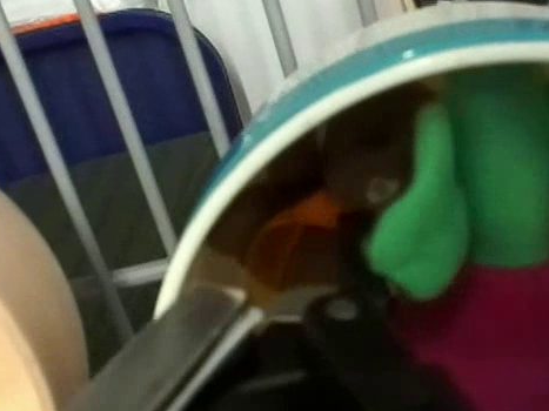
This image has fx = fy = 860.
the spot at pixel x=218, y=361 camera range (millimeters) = 114
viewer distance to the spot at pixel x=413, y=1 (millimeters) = 547
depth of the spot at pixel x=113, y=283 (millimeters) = 224
